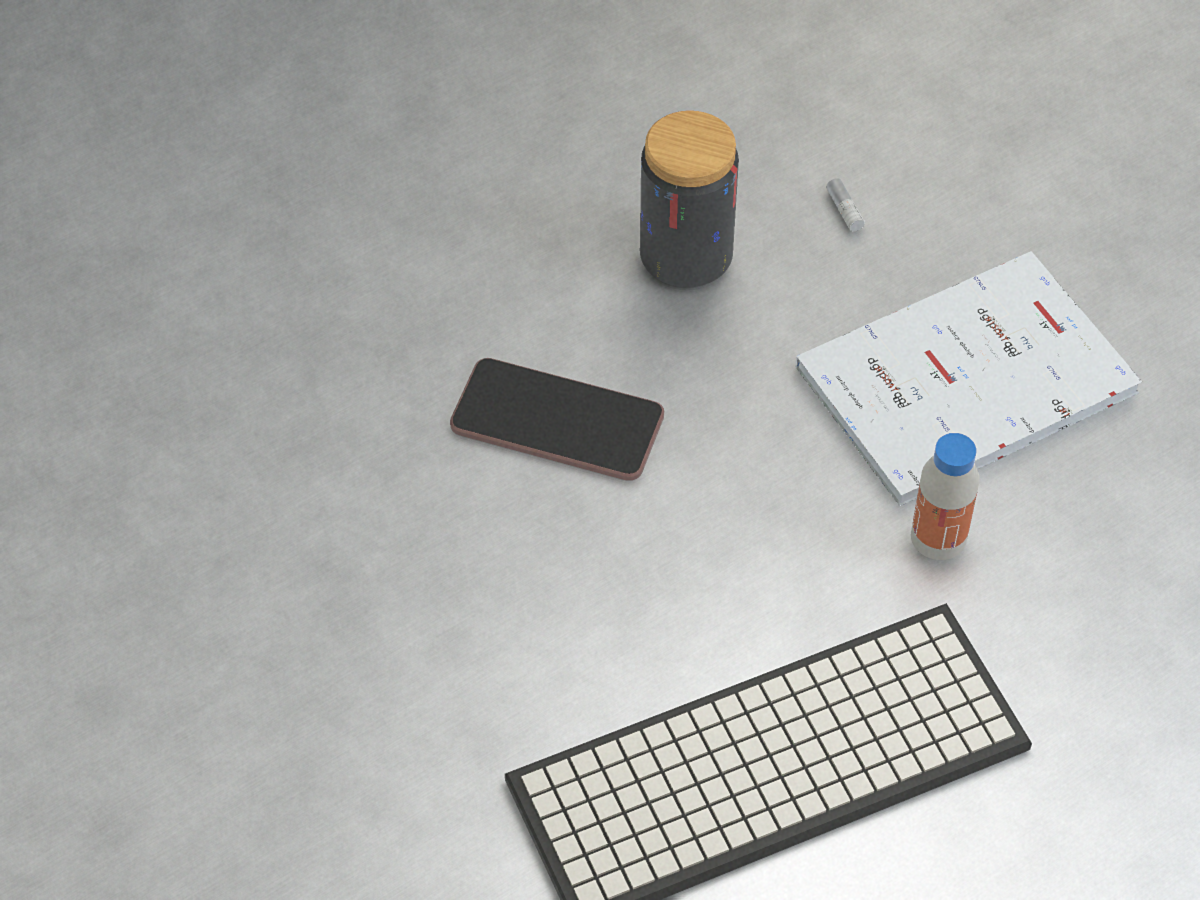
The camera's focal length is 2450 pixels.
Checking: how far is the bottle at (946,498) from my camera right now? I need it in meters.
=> 1.81
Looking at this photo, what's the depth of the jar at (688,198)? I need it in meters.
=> 1.93
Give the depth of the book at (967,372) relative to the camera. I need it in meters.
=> 1.96
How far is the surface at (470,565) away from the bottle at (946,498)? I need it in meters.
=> 0.36
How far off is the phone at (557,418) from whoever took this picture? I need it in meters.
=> 1.94
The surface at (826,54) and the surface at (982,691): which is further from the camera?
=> surface at (826,54)
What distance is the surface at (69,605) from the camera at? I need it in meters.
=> 1.85
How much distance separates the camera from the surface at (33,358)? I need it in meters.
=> 1.99
